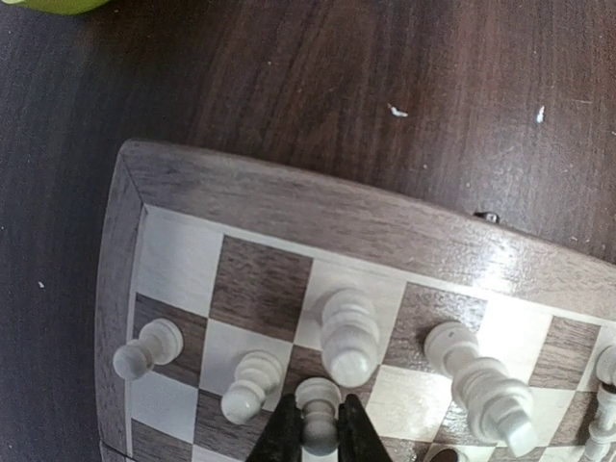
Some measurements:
What's the z-distance of the surface at (x=287, y=235) from the camera? (in mm) A rough figure will do. Write numbers in words. -> one hundred two millimetres
Find which of the surface at (x=39, y=268) and the surface at (x=416, y=292) lies farther from the camera. -> the surface at (x=39, y=268)
How far does the camera sit from the surface at (x=421, y=276)? (in mm) A rough figure will do. Write numbers in words. -> one hundred millimetres
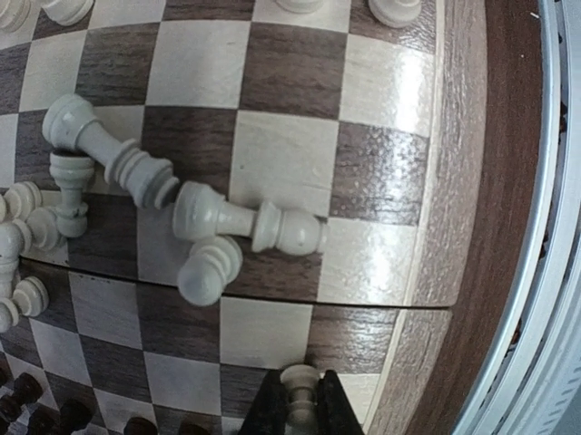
What's the z-distance of the surface at (x=62, y=42) from the camera? (in mm) A rough figure will do. Write numbers in words. -> seventy-five millimetres
Find which of the surface at (x=475, y=268) and the surface at (x=381, y=22) lies farther from the camera. -> the surface at (x=475, y=268)
How far does the camera sit from the surface at (x=150, y=24)? (in mm) A rough figure will do. Write numbers in words. -> seventy-eight millimetres
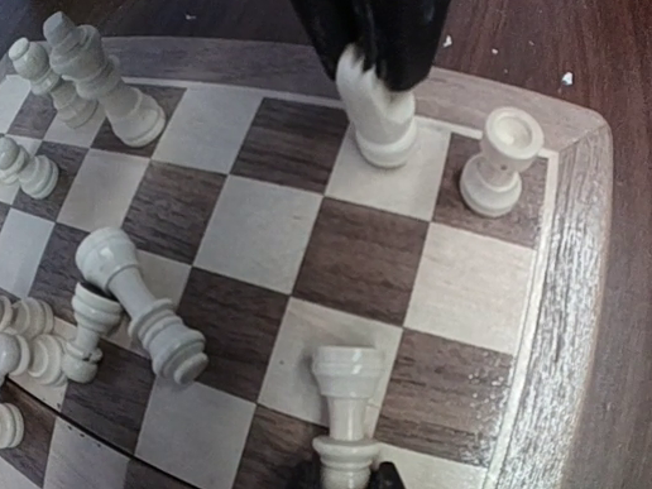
What's the z-distance of the surface at (x=34, y=39) from the camera? (in mm) A rough figure will do. Write numbers in words. -> two hundred twelve millimetres
How far does the camera sit from the surface at (x=617, y=475)? (in mm) A rough figure will do. Write numbers in words. -> one hundred three millimetres
